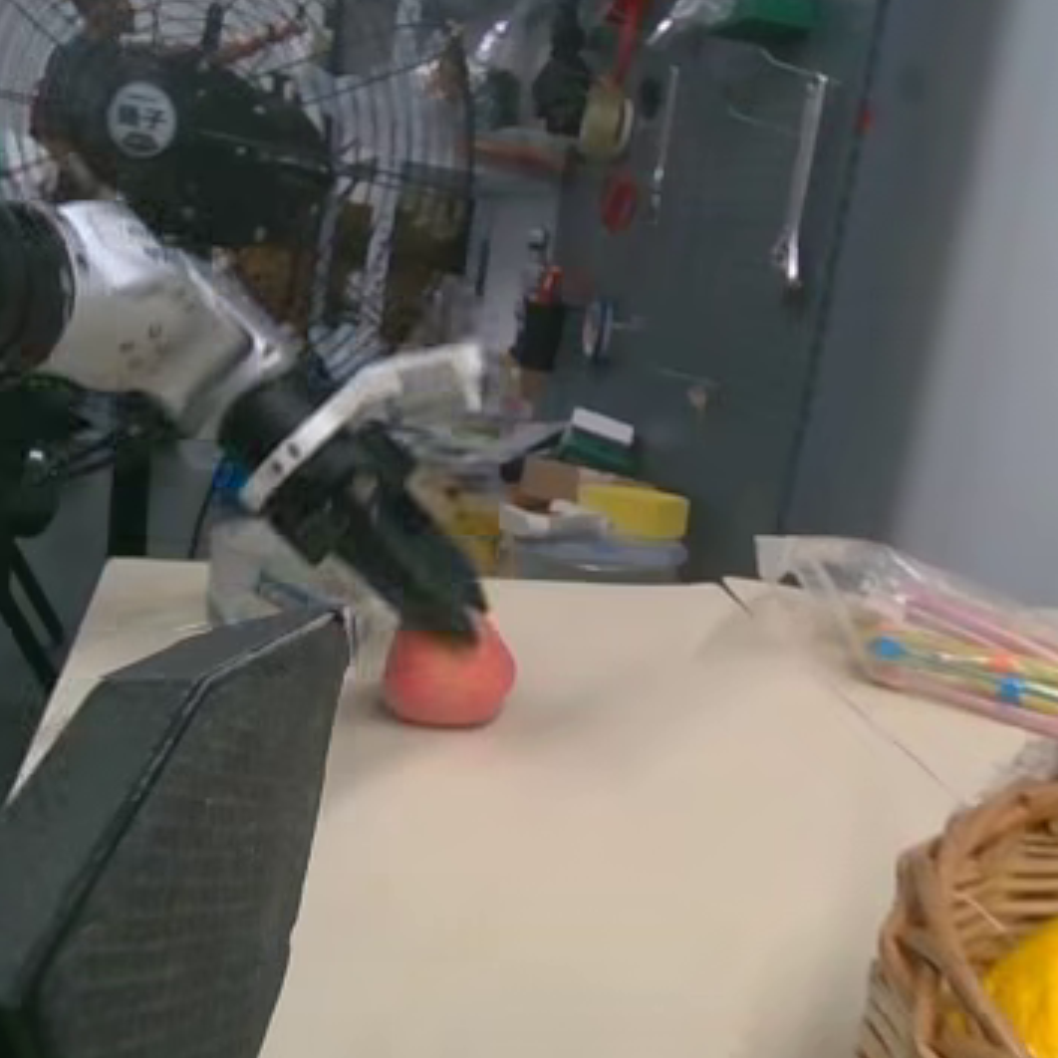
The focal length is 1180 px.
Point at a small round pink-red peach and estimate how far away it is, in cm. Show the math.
Pixel: (440, 679)
Edges: (384, 673), (515, 673)
Size in the image = 515 - 384 = 131 px
Actual size: about 5.7 cm
Depth = focal length * actual size / size in the image = 1180 * 5.7 / 131 = 51.3 cm
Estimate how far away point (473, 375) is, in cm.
48.3
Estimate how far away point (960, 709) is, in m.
0.661
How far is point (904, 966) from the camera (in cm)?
23.0
